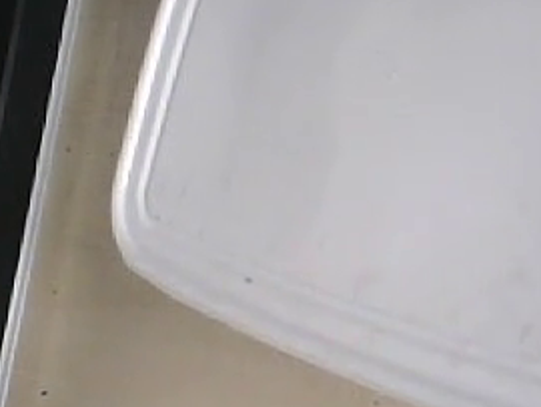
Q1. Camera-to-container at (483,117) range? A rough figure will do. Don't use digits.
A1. Twenty-one centimetres

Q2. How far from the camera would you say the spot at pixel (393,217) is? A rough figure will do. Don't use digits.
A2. Twenty-two centimetres

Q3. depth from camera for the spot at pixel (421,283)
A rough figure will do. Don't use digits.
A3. Twenty-one centimetres

